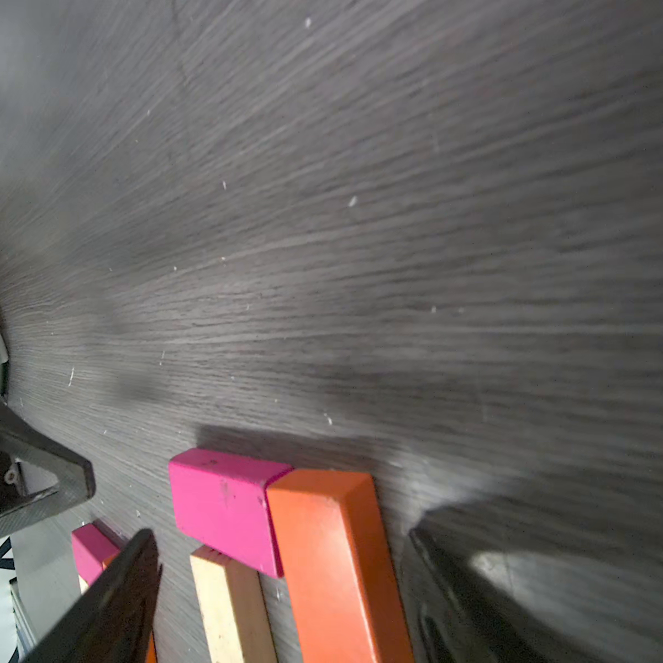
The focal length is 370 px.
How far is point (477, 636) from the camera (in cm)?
6.6
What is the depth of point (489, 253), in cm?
7.5
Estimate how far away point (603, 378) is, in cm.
6.5
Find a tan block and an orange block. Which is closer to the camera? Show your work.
Tan block: at (232, 608), depth ~ 13.3 cm
Orange block: at (342, 568), depth ~ 9.3 cm
Comparison: 9.3 < 13.3
Answer: orange block
